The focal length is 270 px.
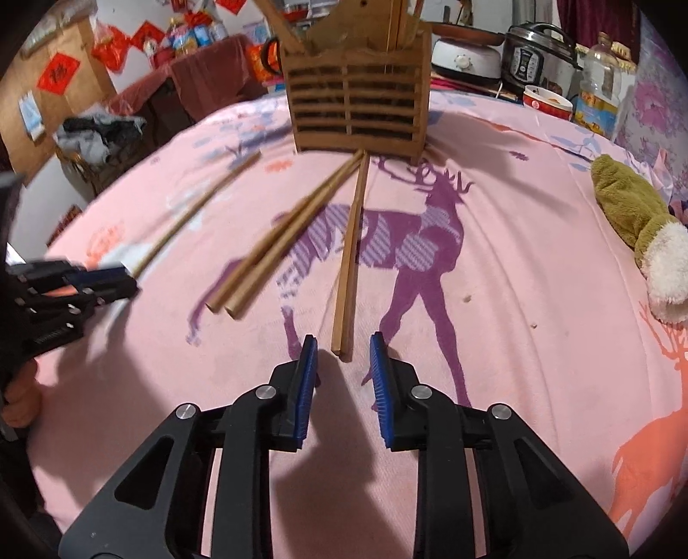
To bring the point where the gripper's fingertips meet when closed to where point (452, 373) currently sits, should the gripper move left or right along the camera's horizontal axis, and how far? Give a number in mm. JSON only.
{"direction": "right", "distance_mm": 50}

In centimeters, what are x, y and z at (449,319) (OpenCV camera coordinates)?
(5.6, 2.3, 13.1)

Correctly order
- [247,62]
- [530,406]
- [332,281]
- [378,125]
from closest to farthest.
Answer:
[530,406] → [332,281] → [378,125] → [247,62]

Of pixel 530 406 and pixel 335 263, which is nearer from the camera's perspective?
pixel 530 406

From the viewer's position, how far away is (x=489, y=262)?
0.149m

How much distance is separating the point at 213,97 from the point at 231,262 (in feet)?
6.117

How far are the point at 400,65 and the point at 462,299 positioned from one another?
0.664 ft

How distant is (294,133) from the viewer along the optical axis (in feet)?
0.882

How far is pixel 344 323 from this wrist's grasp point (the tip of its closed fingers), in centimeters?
1.4

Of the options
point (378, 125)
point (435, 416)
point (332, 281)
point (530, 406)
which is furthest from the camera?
point (378, 125)

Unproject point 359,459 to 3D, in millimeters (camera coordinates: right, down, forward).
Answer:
(6, 79, 93)

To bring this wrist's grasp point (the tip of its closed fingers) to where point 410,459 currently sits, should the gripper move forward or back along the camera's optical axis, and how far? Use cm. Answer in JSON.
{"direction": "back", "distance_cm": 3.9}

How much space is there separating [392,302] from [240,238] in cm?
12.4

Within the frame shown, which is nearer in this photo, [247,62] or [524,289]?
[524,289]

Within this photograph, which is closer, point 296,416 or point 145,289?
point 296,416

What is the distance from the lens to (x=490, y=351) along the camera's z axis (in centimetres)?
11.6

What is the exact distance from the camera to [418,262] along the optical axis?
0.515ft

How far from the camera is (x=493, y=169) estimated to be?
0.223 meters

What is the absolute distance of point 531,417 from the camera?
89 mm

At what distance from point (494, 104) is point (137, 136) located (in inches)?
74.93

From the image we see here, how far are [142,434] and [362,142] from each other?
306 mm

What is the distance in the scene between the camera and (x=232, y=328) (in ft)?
0.461

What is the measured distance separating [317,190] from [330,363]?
0.148 metres

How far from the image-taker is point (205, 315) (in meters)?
0.147

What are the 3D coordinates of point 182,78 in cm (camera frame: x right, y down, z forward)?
(-98.0, -119.6, 103.8)

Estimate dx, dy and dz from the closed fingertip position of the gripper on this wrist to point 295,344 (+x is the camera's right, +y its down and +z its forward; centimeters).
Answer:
(-2.7, 0.0, 0.3)

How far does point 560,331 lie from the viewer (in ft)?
0.372
